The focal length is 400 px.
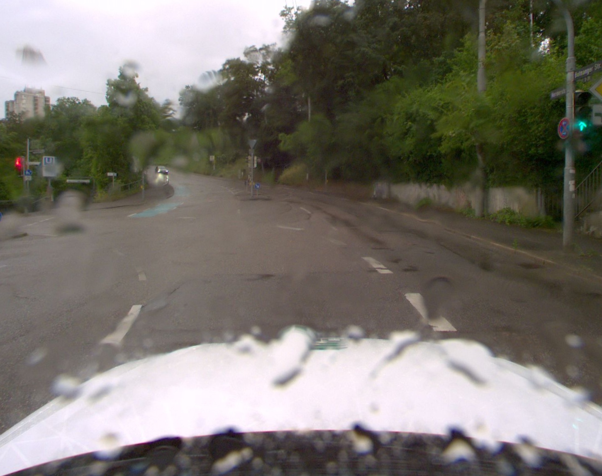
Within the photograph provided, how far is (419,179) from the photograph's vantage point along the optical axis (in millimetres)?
21659

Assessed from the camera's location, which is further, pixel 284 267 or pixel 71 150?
pixel 71 150

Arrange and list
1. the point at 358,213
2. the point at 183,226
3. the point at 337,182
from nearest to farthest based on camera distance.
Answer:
the point at 183,226 < the point at 358,213 < the point at 337,182

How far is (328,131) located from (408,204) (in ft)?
45.7

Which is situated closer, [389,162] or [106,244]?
[106,244]

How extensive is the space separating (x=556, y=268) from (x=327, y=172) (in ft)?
87.7

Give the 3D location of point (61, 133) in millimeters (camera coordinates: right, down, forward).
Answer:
(-47132, -20312, 77964)

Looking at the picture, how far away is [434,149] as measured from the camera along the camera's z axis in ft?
60.5

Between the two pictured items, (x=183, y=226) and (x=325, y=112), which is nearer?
(x=183, y=226)

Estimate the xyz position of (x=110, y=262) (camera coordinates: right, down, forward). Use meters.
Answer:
(-4.01, 0.48, 8.66)

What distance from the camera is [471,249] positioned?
31.1 ft

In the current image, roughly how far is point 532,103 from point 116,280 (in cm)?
1107

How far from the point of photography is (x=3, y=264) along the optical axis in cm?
902

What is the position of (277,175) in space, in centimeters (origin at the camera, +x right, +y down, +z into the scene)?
(-297, -795, 5068)

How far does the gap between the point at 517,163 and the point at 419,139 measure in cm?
740

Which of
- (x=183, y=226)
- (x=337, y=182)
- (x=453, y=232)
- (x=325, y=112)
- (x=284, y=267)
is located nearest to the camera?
(x=284, y=267)

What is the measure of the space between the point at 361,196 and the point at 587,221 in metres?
19.4

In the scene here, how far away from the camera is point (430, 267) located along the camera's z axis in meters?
7.47

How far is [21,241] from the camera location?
41.9ft

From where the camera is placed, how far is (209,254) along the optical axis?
906 centimetres

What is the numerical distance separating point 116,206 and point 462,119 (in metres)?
21.3

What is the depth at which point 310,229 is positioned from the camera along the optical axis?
13.0 metres

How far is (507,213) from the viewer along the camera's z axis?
13.6m
